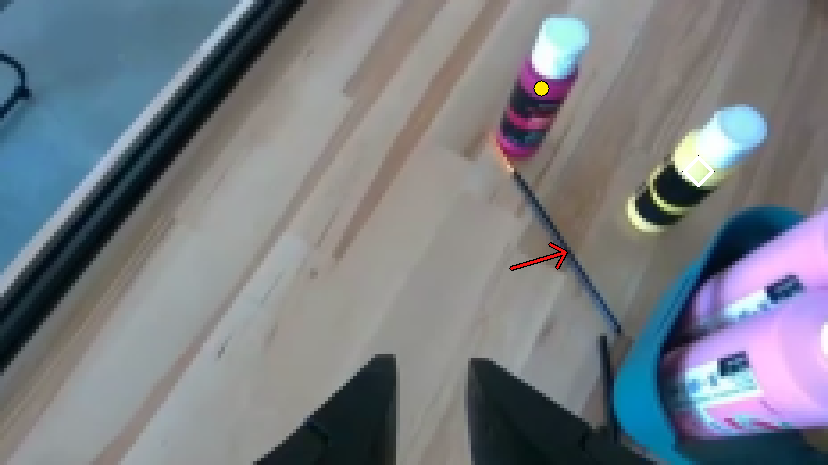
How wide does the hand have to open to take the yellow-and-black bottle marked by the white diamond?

33mm or so.

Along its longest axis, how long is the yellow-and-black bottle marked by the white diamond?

It comes to about 99mm.

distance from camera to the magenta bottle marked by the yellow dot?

About 315mm from the camera.

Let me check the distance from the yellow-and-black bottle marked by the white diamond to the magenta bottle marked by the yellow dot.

roughly 100mm

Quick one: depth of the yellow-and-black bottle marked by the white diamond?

I'd say 295mm.

